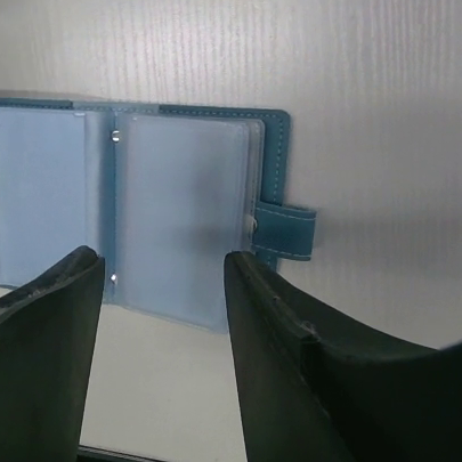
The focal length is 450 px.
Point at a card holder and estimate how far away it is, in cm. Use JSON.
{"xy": [163, 188], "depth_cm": 20.0}
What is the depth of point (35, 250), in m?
0.229
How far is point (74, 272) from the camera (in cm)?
11.5
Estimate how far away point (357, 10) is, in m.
0.172
